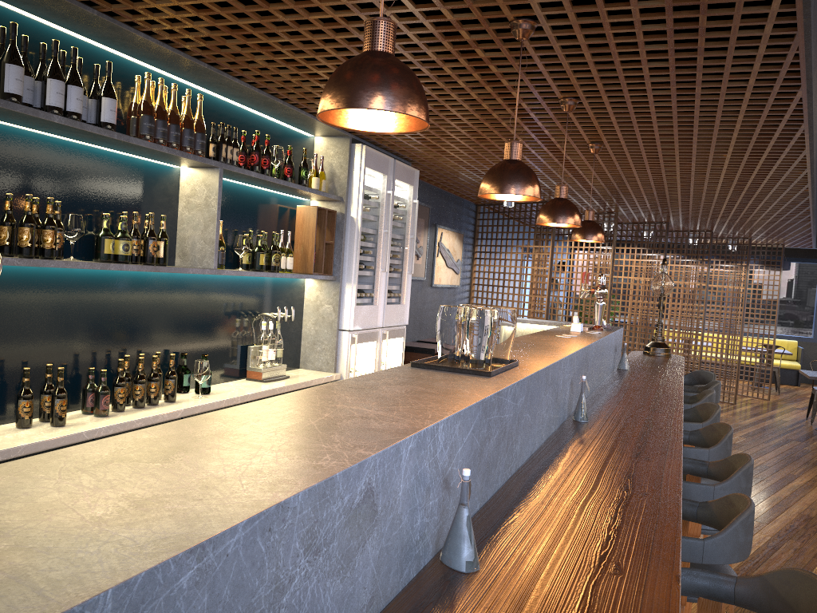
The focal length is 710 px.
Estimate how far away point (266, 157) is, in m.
4.285
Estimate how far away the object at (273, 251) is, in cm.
444.5
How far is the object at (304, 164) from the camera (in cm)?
470.0
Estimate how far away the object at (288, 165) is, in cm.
463.4
